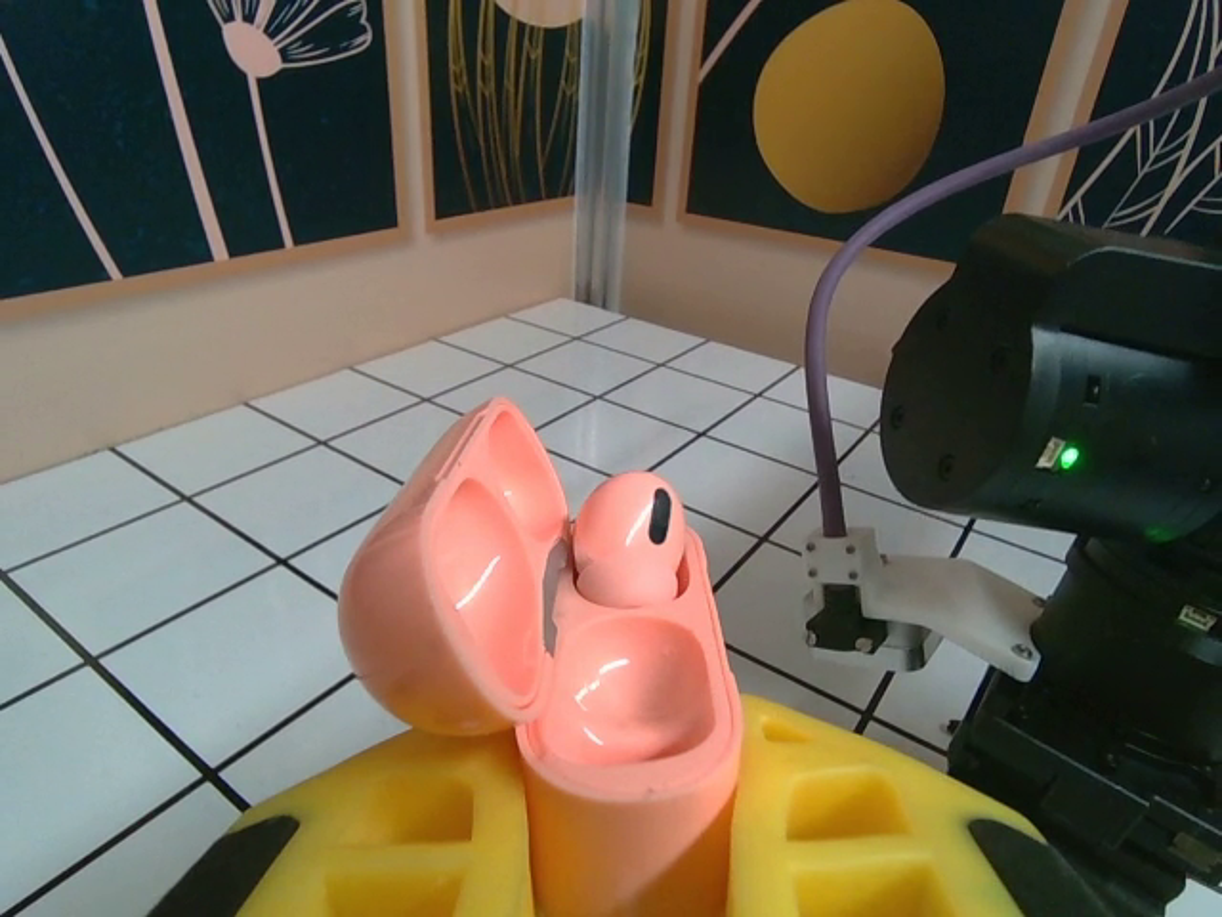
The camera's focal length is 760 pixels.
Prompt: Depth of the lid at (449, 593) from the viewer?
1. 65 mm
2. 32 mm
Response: 1.

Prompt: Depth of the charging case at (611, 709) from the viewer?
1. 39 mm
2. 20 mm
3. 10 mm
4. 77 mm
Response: 4.

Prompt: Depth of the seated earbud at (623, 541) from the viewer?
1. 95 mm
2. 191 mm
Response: 1.

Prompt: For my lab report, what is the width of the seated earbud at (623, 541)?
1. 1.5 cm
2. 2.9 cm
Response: 1.

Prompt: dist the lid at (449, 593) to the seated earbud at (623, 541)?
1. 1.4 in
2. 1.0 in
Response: 1.

